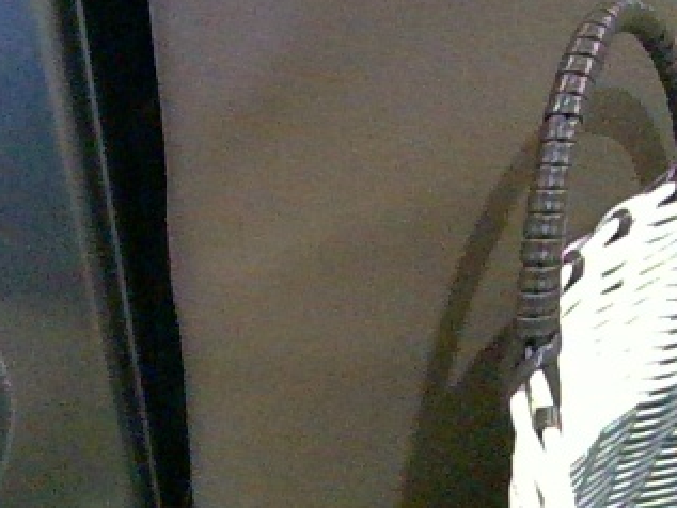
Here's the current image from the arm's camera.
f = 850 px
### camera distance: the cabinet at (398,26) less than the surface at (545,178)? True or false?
false

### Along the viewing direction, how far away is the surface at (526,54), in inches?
I'd estimate 13.0in.

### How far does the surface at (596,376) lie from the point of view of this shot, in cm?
Its depth is about 34.5cm.

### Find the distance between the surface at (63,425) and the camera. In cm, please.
43.1cm or so.

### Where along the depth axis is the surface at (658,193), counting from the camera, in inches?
Estimated at 12.1in.

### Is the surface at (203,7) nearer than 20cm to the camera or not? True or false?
false

